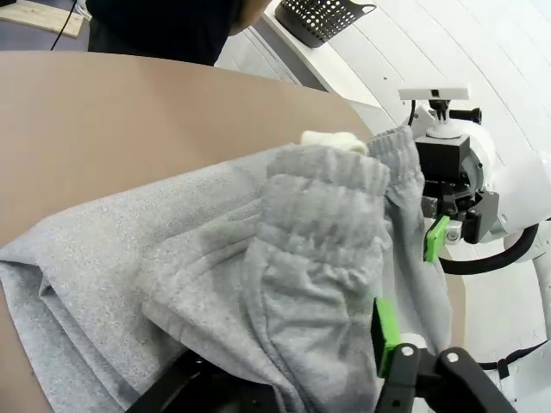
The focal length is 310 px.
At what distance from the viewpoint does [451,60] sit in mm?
1421

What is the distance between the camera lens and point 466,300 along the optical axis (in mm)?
1569

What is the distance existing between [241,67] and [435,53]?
4.084ft

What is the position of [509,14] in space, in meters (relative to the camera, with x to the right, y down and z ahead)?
(1.333, -1.103, 1.156)

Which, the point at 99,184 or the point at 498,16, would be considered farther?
the point at 498,16

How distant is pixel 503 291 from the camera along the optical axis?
1459 mm

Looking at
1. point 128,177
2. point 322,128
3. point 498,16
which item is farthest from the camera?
point 498,16

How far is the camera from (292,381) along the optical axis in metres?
0.092

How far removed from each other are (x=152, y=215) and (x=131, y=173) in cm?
3.6

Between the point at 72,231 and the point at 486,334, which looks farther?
the point at 486,334

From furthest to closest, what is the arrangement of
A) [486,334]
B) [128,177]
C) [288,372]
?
[486,334] → [128,177] → [288,372]

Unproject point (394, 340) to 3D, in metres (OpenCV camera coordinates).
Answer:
(0.042, 0.047, 0.097)

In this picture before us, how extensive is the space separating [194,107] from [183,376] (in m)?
0.245

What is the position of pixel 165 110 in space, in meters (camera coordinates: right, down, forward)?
(-0.093, -0.082, 0.247)

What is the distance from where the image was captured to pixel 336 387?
9.5cm

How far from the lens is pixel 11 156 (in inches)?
5.16

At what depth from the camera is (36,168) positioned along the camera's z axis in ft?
0.463

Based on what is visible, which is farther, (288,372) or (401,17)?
(401,17)

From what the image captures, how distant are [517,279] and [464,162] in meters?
1.751

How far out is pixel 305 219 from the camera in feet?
0.362

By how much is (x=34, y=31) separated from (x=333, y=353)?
5.987ft

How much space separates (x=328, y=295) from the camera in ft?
0.340
